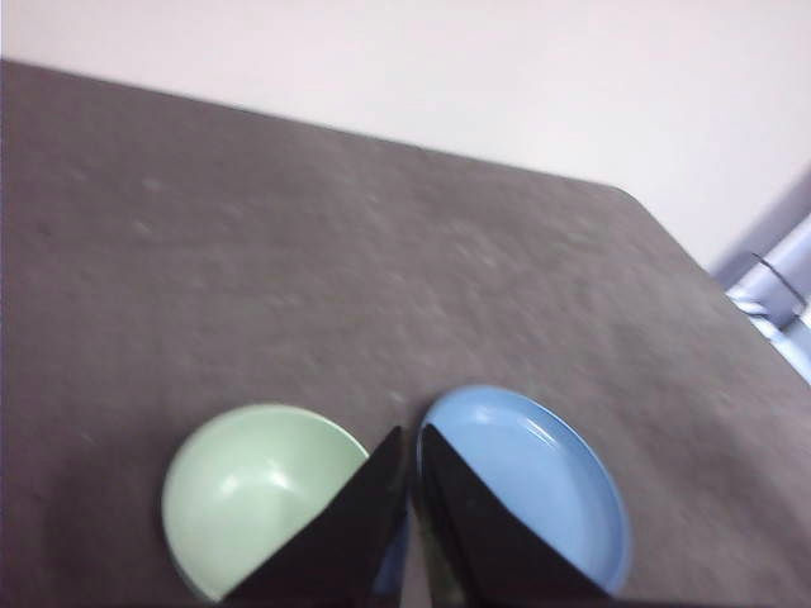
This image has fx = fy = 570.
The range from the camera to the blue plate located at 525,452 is 537 millimeters.
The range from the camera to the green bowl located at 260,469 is 396 millimeters.
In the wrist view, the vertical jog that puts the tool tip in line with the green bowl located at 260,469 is 174 millimeters down.
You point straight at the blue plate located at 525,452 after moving 102 millimeters right and 247 millimeters down.
